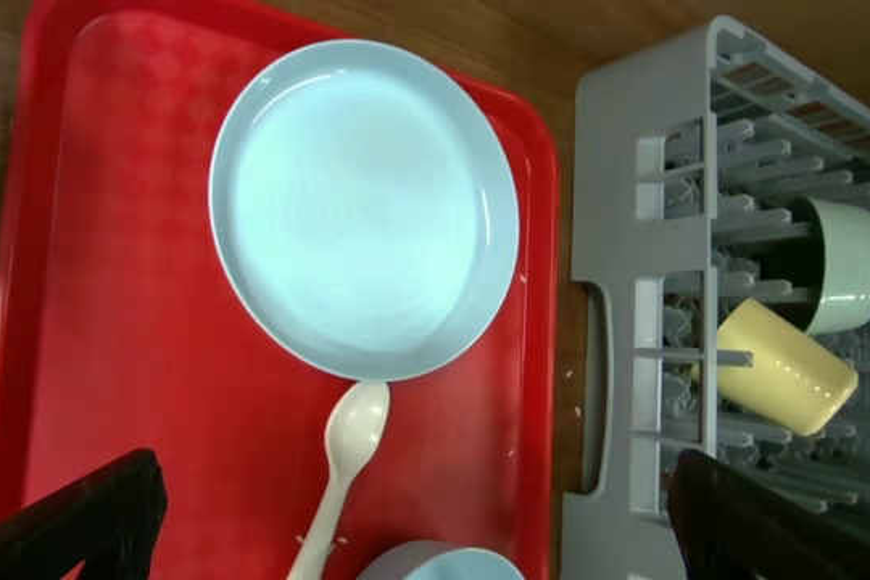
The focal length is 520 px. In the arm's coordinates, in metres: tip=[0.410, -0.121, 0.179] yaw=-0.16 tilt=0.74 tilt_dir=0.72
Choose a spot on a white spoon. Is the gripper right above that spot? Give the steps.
White spoon: pixel (358, 418)
Spot straight below the gripper: (225, 387)
Error right in the image ~ 0.066 m
Error up in the image ~ -0.017 m
Image right, in the arm's axes = (cos(yaw), sin(yaw)) = (cos(-0.16), sin(-0.16)) = (0.987, -0.159)
Image up, in the arm's axes = (-sin(yaw), cos(yaw)) = (0.159, 0.987)
Move = error right * image right + error up * image up = 0.066 * (0.987, -0.159) + (-0.017) * (0.159, 0.987) = (0.062, -0.027) m
Goal = tip + move = (0.410, -0.121) + (0.062, -0.027) = (0.472, -0.148) m
Length of the move = sqrt(0.062**2 + (-0.027)**2) = 0.068 m
Lined up (within 0.02 m)? 0.068 >= 0.02, so no
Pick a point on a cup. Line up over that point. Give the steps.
Cup: pixel (798, 384)
Spot straight below the gripper: (225, 387)
Error right in the image ~ 0.345 m
Error up in the image ~ -0.001 m
Image right, in the arm's axes = (cos(yaw), sin(yaw)) = (cos(-0.16), sin(-0.16)) = (0.987, -0.159)
Image up, in the arm's axes = (-sin(yaw), cos(yaw)) = (0.159, 0.987)
Move = error right * image right + error up * image up = 0.345 * (0.987, -0.159) + (-0.001) * (0.159, 0.987) = (0.340, -0.056) m
Goal = tip + move = (0.410, -0.121) + (0.340, -0.056) = (0.750, -0.177) m
Length of the move = sqrt(0.340**2 + (-0.056)**2) = 0.345 m
Lined up before the move (within 0.02 m)? 0.345 >= 0.02, so no
